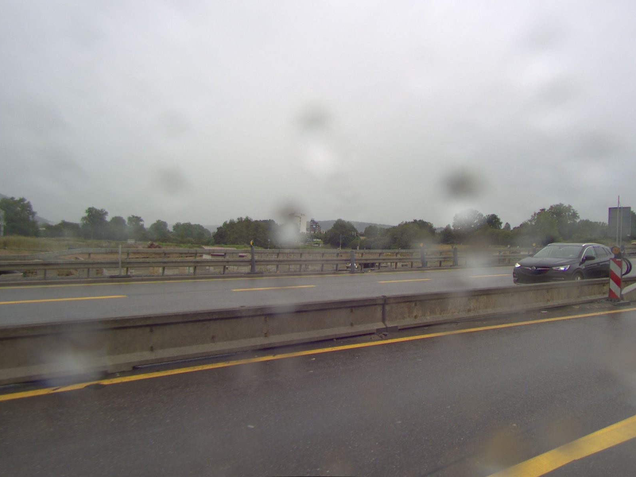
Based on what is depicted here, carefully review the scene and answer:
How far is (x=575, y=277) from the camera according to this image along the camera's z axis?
34.1 feet

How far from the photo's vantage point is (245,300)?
17.3ft

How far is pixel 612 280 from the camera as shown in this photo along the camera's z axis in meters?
10.5

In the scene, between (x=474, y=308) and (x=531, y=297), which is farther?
(x=531, y=297)

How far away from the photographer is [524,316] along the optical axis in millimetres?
7878

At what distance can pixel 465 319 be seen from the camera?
766cm

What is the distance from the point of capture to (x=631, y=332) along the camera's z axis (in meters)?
10.1

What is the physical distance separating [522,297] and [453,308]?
2.52 m

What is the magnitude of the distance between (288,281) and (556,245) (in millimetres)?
8349

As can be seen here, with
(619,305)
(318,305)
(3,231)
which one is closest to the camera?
(318,305)

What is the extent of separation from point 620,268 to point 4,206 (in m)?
14.0

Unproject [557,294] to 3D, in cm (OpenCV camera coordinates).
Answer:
(599, 135, 980)

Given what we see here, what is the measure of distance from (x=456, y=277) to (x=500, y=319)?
822 cm

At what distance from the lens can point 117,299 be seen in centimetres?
921

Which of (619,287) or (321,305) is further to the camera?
(619,287)

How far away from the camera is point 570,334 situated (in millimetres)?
10837

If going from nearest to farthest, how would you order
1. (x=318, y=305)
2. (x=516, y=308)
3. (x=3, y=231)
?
(x=318, y=305) → (x=3, y=231) → (x=516, y=308)

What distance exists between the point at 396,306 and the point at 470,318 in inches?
74.3

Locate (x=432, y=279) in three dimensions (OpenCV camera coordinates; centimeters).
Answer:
(442, 153, 1512)

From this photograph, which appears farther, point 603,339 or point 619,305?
point 603,339

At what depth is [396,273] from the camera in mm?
17552

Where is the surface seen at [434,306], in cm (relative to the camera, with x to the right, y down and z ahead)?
(218, 123, 737)

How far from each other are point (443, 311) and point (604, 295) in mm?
6150
